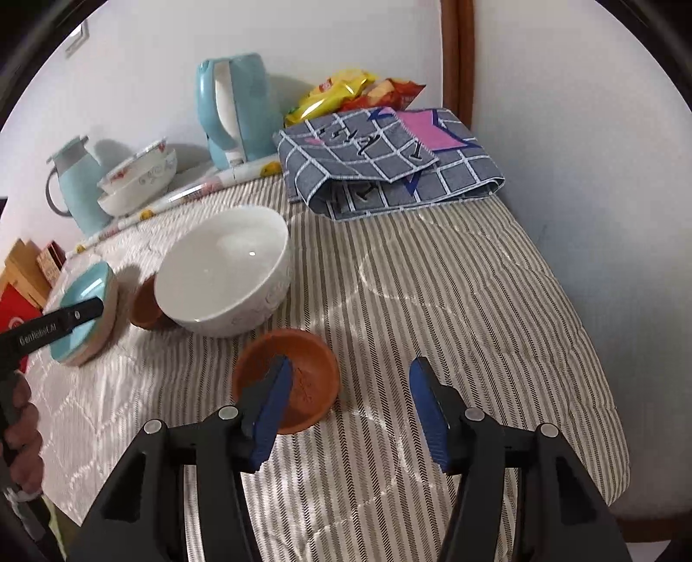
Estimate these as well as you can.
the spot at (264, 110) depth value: 33.7 cm
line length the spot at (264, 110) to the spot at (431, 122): 25.8 cm
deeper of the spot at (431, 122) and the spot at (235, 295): The spot at (431, 122)
